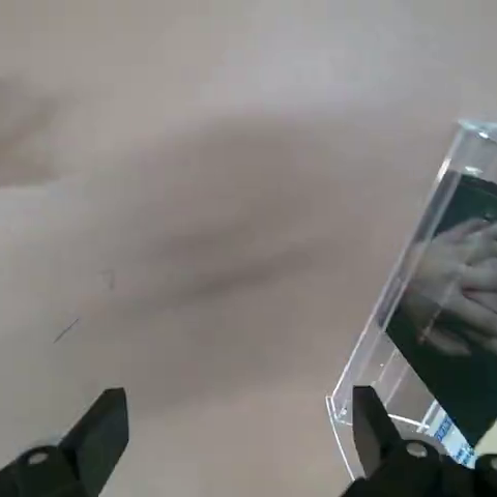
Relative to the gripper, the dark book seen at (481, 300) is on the right.
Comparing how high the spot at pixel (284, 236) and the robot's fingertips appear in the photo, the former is higher.
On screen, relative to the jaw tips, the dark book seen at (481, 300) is higher.
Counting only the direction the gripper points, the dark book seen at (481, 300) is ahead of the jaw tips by 13.8 cm.
